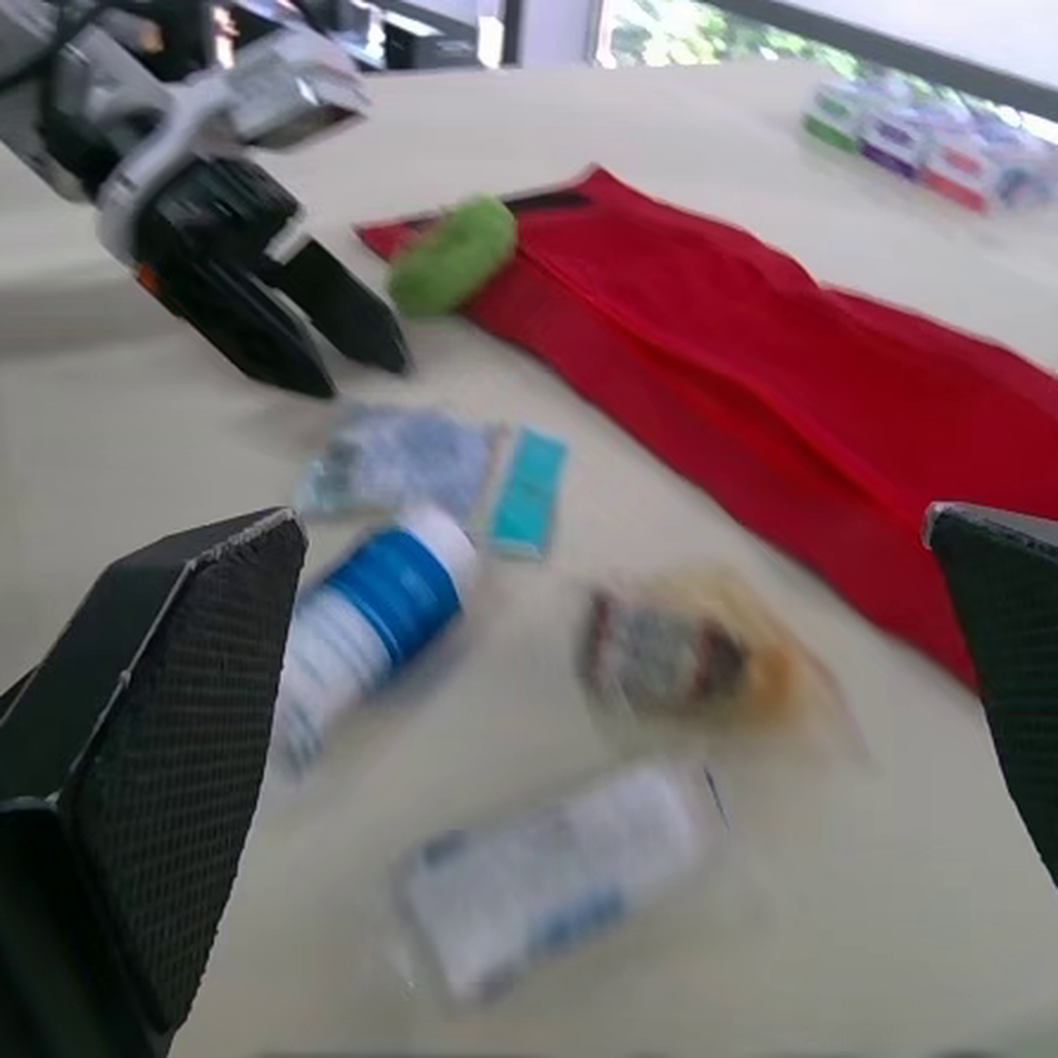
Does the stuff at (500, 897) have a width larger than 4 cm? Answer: No
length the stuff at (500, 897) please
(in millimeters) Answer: 82 mm
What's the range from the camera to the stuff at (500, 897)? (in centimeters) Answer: 20.6 cm
